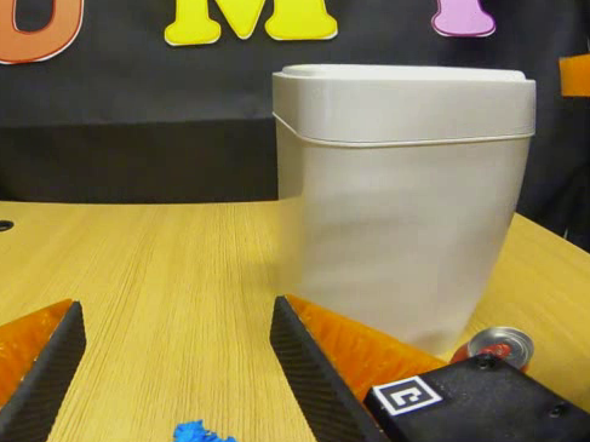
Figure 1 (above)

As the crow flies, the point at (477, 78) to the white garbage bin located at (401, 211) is eleven centimetres.
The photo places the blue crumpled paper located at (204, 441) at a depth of twenty-five centimetres.
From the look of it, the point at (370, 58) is seventy-one centimetres from the camera.
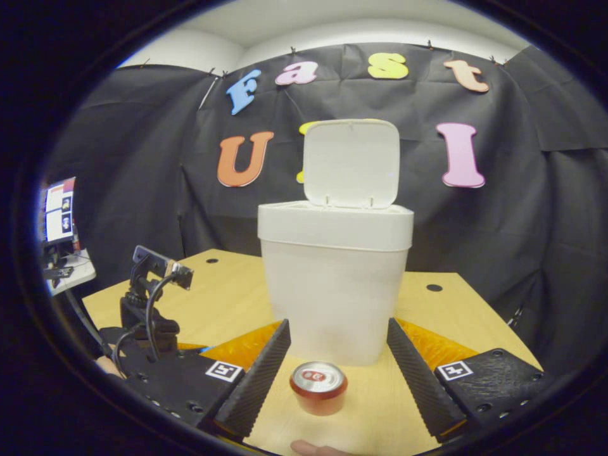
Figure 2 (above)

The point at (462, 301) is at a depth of forty centimetres.
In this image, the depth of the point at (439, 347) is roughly eight centimetres.
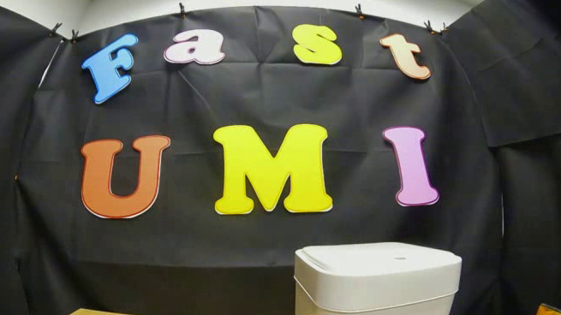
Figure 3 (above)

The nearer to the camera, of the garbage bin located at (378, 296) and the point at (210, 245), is the garbage bin located at (378, 296).
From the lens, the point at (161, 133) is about seventy-eight centimetres away.
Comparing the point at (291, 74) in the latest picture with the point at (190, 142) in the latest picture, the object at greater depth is the point at (291, 74) in the latest picture.
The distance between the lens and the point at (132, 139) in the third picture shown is seventy-six centimetres.
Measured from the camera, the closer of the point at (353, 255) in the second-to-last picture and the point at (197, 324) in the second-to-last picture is the point at (353, 255) in the second-to-last picture.
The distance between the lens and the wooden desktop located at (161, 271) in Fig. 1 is forty-eight centimetres.
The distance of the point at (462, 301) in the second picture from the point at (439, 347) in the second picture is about fifty-one centimetres.
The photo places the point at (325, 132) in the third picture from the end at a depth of twenty-two centimetres.
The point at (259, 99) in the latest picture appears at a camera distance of eighty-seven centimetres.
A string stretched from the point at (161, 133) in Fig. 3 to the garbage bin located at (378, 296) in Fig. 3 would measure seventy-six centimetres.
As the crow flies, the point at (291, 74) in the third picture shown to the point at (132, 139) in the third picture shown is fifty-eight centimetres.
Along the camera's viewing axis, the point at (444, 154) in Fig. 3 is eighty-four centimetres out.
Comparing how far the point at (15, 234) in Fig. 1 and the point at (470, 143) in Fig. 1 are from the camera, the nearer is the point at (470, 143) in Fig. 1.
